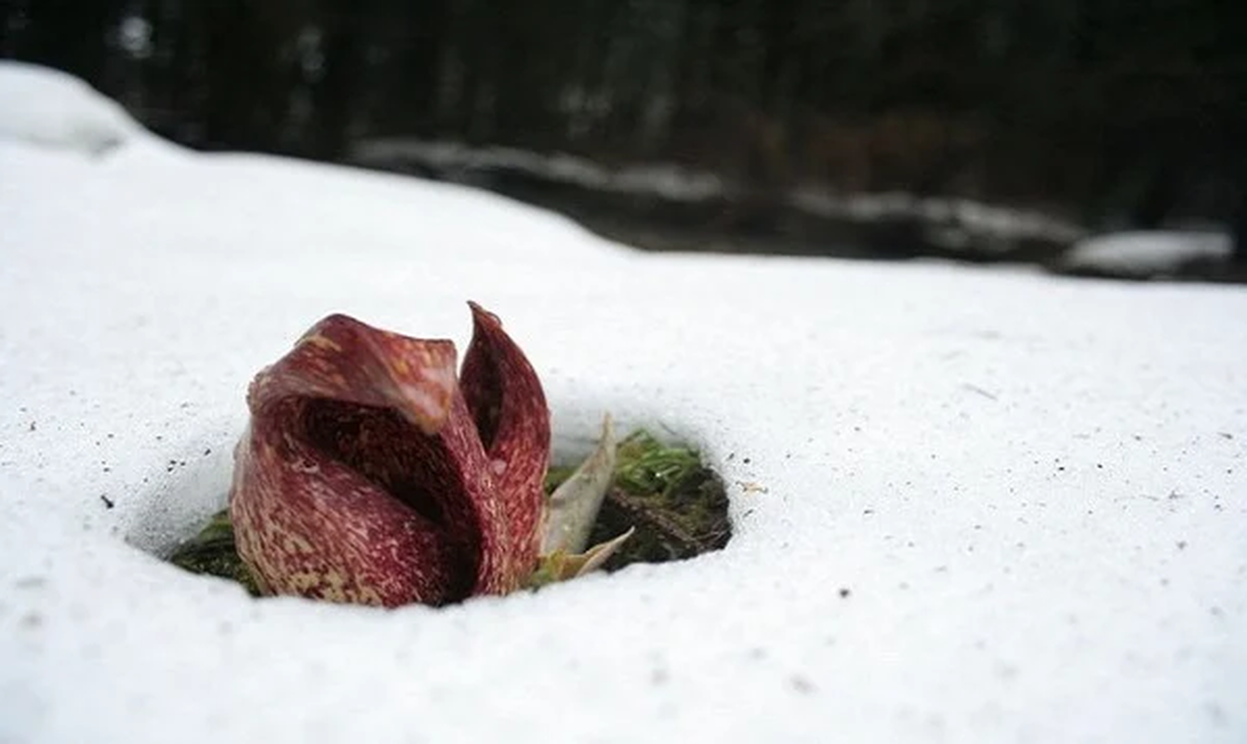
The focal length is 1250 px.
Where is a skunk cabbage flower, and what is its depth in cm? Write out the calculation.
Pixel: (394, 468)
Endpoints: (230, 494), (548, 445)
Span in the image = sqrt((548 - 230)**2 + (494 - 445)**2) = 322 px
Actual span ~ 9.0 cm
Depth = focal length * actual span / span in the image = 1250 * 9.0 / 322 = 34.9 cm
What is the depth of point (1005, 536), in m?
0.363
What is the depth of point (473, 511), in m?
0.356
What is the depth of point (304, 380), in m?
0.326
